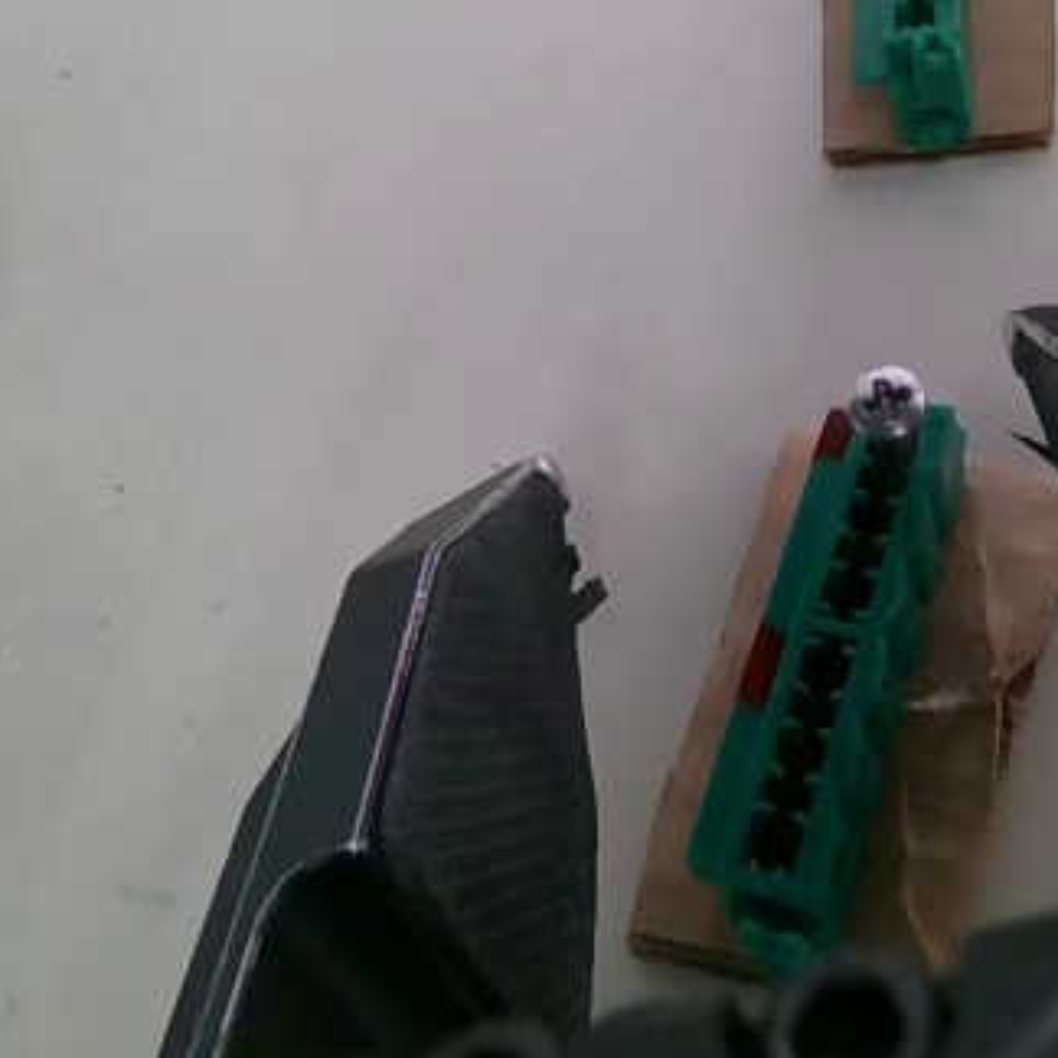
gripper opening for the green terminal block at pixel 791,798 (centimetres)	1.3
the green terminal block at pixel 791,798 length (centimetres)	4.1
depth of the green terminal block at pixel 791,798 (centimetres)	9.5
